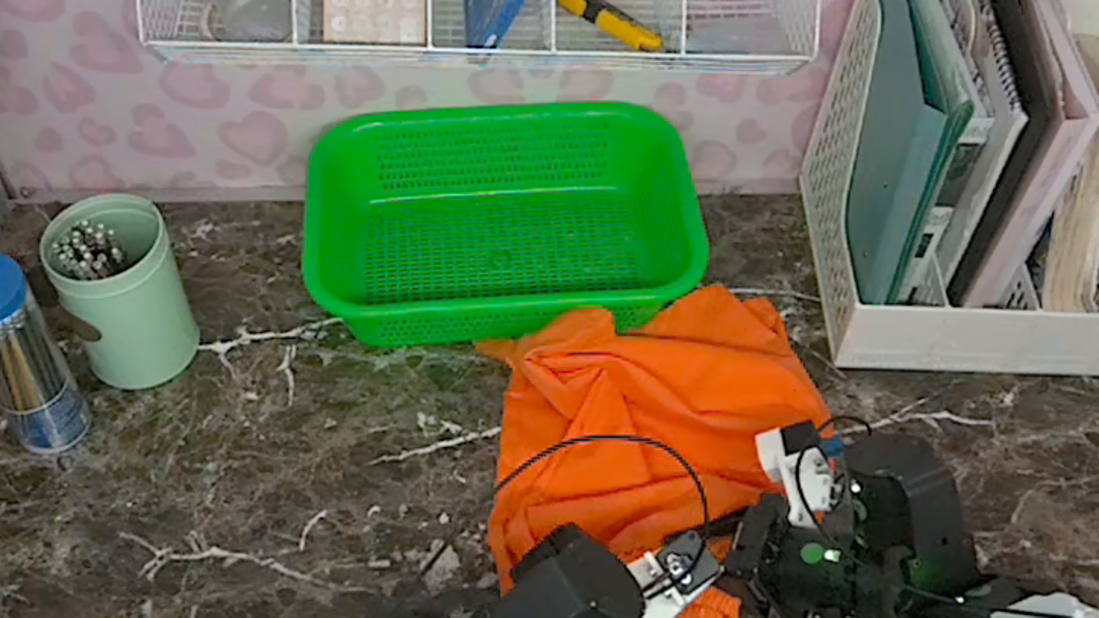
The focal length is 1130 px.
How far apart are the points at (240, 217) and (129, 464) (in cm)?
30.9
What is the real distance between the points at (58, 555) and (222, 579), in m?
0.145
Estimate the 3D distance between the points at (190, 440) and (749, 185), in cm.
65.6
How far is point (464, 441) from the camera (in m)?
1.034
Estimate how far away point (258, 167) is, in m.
1.253
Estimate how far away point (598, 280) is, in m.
1.152
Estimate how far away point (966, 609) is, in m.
0.679
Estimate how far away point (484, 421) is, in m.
1.049
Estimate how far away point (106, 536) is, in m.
0.981
